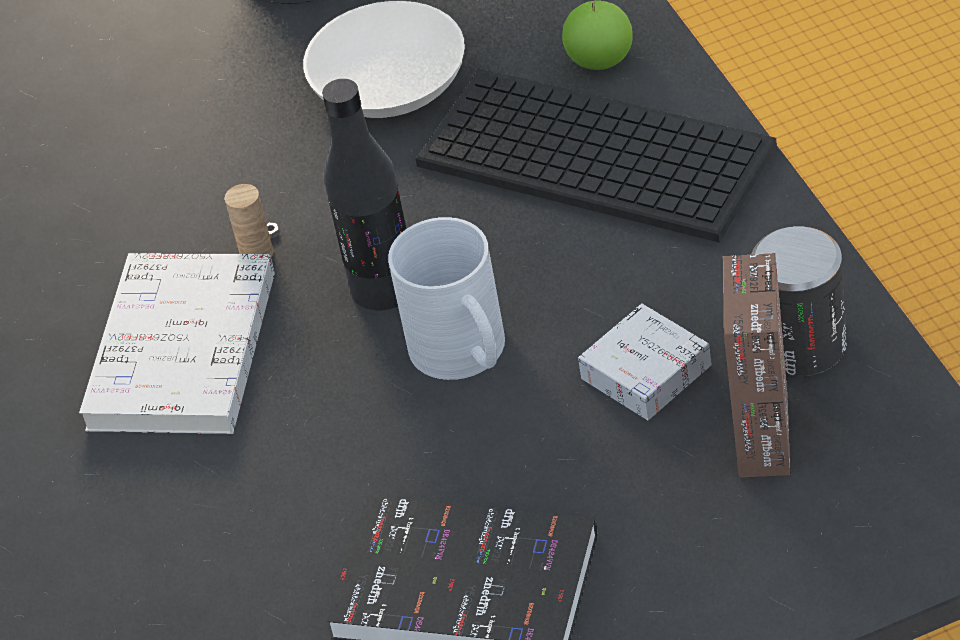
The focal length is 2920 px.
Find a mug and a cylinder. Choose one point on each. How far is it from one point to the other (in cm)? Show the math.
Mug: pixel (447, 298), depth ≈ 241.1 cm
Cylinder: pixel (248, 220), depth ≈ 257.1 cm
Gap in the image plane ≈ 19.0 cm
Depth gap = 257.1 − 241.1 = 16.0 cm
Distance = √(gap in the image plane² + depth gap²) = √(19.0² + 16.0²) = 24.8 cm
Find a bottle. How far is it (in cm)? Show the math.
Location: (361, 198)
Edges: (329, 201), (397, 186)
Size in pixels = √((397 − 329)² + (201 − 186)²) = 70 px
True size ≈ 5.9 cm
Depth = focal length × true size ÷ size in pixels = 2920 × 5.9 ÷ 70 = 246.1 cm
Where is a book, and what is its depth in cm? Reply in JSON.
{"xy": [178, 343], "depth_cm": 252.2}
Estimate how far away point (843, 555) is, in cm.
229.5
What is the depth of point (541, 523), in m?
2.329
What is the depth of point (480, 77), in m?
2.720
